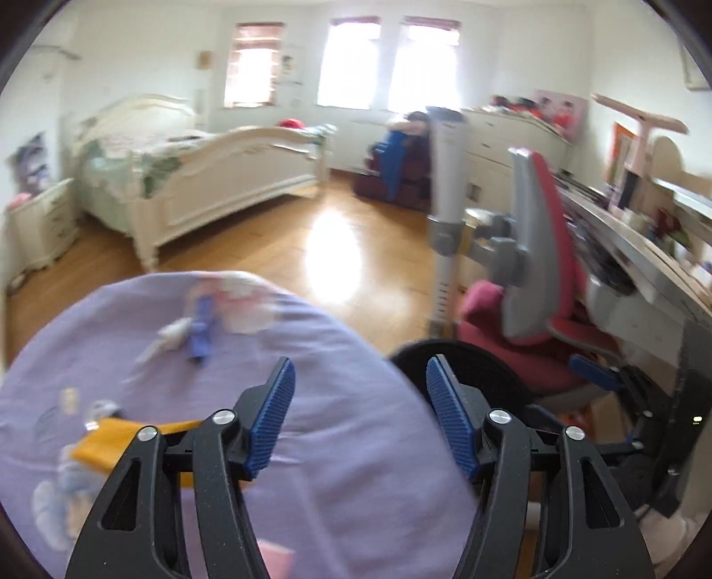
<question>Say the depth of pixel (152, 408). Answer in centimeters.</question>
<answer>Estimated at 18.0 centimeters.</answer>
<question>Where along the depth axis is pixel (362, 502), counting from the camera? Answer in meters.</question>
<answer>The camera is 0.150 meters from pixel (362, 502).</answer>
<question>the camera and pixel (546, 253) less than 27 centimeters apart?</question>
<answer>Nope</answer>
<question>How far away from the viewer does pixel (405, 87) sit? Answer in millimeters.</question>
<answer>The depth is 2460 millimeters.</answer>
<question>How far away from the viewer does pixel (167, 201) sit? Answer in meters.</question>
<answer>That's 1.134 meters.</answer>
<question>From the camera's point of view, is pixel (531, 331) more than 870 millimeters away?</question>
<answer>Nope</answer>
